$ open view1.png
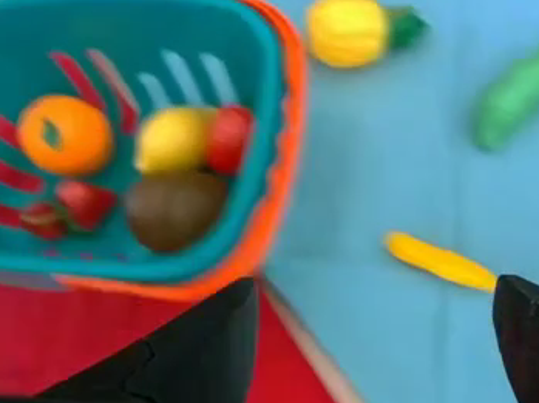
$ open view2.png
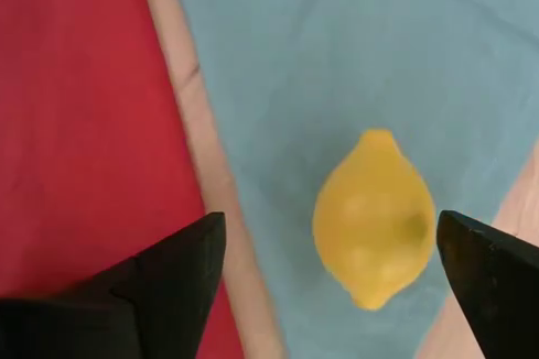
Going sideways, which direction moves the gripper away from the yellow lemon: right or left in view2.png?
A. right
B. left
B. left

